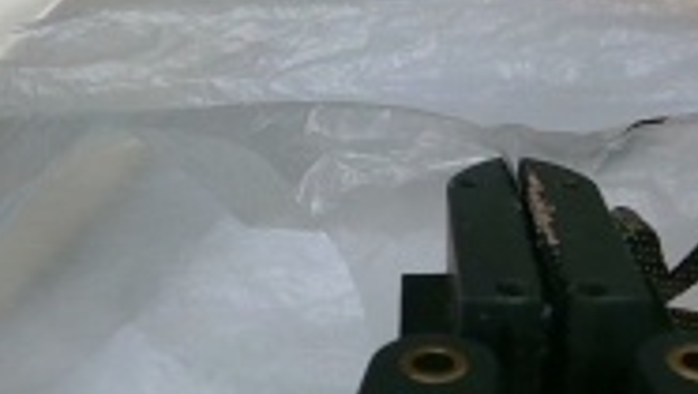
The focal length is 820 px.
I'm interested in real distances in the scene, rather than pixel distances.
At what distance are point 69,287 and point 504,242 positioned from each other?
26.1cm

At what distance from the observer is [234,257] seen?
30.4 cm

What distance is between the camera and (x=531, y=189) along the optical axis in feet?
0.318

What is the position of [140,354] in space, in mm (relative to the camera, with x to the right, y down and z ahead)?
(-71, 54, 294)

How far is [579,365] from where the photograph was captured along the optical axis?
0.073 m

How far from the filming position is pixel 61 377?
298 mm

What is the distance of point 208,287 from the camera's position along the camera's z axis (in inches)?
11.84

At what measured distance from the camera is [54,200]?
1.014 ft

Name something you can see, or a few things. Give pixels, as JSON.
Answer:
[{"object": "plastic bag", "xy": [392, 84]}]

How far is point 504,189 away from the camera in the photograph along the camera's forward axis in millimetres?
99

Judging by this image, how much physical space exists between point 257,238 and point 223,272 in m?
0.017

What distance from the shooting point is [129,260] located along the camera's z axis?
31.5 cm

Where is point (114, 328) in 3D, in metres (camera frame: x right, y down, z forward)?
(-0.082, 0.046, 0.302)
